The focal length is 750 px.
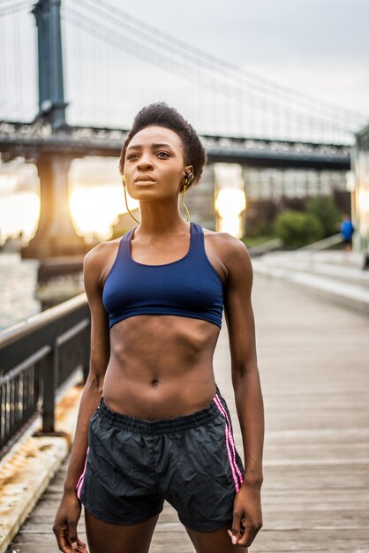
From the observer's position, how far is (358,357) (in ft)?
25.3

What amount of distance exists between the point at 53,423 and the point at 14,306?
82.2 feet

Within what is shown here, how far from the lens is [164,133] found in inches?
62.7

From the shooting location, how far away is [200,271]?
1538mm

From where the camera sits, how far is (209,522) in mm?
1519

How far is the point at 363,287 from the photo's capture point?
14.4m

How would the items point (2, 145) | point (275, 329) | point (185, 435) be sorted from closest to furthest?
point (185, 435) < point (275, 329) < point (2, 145)

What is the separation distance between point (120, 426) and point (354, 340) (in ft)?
25.5

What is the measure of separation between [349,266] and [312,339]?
34.2 ft

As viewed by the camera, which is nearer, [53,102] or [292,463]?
[292,463]

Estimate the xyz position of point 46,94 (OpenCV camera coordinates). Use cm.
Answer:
(-1012, -1336, 5531)

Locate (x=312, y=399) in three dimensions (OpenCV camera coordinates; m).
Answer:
(0.96, 0.93, 5.69)

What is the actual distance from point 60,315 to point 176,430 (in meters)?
3.01

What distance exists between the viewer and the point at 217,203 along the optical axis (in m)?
15.0

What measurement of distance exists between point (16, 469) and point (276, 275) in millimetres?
20584

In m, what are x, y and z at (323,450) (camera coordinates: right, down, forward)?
(0.78, 0.97, 4.24)

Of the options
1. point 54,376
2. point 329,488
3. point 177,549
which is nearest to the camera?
point 177,549

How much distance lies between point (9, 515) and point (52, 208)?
45834 millimetres

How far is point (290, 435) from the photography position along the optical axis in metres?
4.60

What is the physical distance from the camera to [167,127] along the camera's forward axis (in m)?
1.61

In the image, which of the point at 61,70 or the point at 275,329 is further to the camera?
the point at 61,70

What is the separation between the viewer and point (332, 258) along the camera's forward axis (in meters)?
22.4

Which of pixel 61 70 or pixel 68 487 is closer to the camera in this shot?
pixel 68 487
